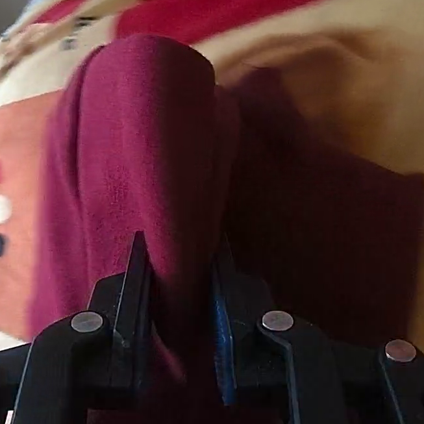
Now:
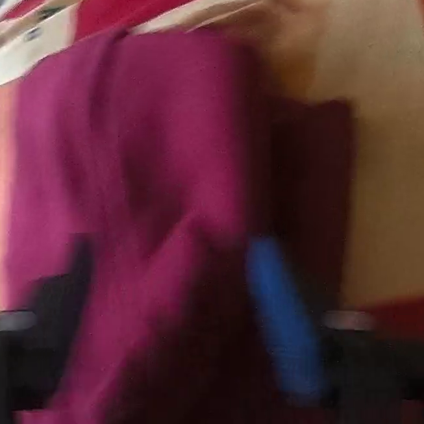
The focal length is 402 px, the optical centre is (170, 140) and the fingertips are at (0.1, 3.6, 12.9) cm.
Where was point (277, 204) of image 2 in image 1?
[340, 276]
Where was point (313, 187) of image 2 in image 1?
[377, 259]
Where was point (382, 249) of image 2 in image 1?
out of view
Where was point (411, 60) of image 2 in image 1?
out of view
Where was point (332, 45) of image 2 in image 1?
[403, 98]
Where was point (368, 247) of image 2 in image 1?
out of view
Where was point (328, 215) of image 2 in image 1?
[391, 290]
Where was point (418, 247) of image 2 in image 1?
out of view
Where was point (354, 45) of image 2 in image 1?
out of view
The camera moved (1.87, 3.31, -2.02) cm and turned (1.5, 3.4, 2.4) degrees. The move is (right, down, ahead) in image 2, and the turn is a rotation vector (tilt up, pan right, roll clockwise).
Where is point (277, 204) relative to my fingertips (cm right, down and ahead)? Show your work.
In image 1: (340, 276)
Lens distortion: too large to triangulate
Depth ≈ 19.3 cm
Right of the camera ≈ 5.3 cm
Down from the camera ≈ 3.2 cm
From the fingertips = (right, down, depth) - fingertips = (5.3, 3.2, 19.3) - (0.1, 3.6, 12.9) = (5.2, -0.4, 6.4) cm
Between the fingers? no
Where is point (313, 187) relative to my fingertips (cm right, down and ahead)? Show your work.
In image 1: (377, 259)
Lens distortion: too large to triangulate
Depth ≈ 19.1 cm
Right of the camera ≈ 7.1 cm
Down from the camera ≈ 2.3 cm
From the fingertips = (right, down, depth) - fingertips = (7.1, 2.3, 19.1) - (0.1, 3.6, 12.9) = (7.0, -1.3, 6.2) cm
Between the fingers? no
